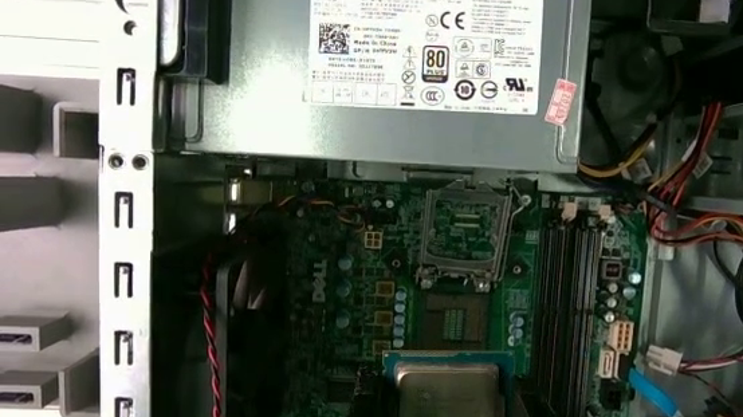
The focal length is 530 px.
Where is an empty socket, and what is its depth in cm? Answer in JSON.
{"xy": [456, 322], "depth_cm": 33.1}
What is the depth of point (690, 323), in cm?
35.5
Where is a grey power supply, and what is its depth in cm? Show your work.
Pixel: (401, 44)
Endpoints: (232, 30), (585, 54)
Size in pixels = √((585 - 232)² + (54 - 30)²) = 354 px
Physical size ≈ 11.8 cm
Distance from the camera = focal length · physical size / size in pixels = 530 · 11.8 / 354 = 17.7 cm
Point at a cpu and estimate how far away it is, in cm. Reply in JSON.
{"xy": [448, 410], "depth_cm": 15.6}
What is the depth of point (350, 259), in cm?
32.1
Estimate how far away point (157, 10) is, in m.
0.160
